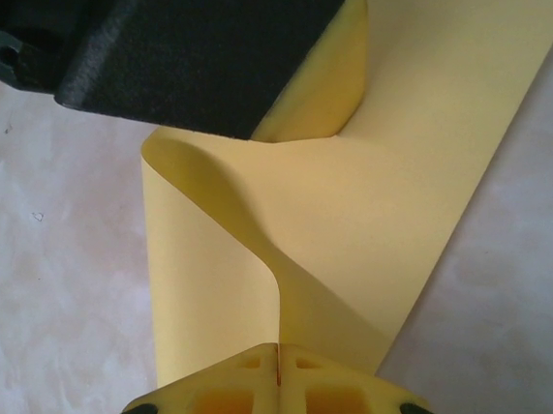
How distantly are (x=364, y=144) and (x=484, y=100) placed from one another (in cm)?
3.1

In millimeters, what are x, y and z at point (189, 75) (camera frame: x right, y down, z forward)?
(-15, -23, 68)

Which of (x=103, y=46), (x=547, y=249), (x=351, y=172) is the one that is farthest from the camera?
(x=351, y=172)

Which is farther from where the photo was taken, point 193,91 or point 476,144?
point 476,144

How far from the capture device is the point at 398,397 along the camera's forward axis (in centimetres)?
6.5

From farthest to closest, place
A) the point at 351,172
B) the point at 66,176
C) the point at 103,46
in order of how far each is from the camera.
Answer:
the point at 66,176
the point at 351,172
the point at 103,46

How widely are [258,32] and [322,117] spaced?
0.03m

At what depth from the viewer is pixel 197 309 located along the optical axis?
0.11 meters

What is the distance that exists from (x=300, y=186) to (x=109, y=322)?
0.08 metres

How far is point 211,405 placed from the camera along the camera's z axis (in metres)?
0.07

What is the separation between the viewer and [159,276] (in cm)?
11.7

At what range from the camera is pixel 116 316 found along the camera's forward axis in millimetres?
129

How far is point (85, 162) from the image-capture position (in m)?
0.15

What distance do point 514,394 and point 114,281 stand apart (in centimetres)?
12.1

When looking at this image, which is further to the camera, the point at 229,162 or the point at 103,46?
the point at 229,162

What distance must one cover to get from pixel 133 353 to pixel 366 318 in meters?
0.08

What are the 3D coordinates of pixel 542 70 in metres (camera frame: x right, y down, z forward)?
(0.063, -0.032, 0.091)

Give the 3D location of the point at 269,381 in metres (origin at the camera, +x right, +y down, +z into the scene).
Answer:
(-0.001, 0.033, 0.070)

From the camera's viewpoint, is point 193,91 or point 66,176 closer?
point 193,91

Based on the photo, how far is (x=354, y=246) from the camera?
0.10 meters

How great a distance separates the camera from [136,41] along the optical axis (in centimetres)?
6.2

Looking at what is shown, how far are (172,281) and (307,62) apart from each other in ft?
0.24

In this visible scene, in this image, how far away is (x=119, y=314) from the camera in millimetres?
128
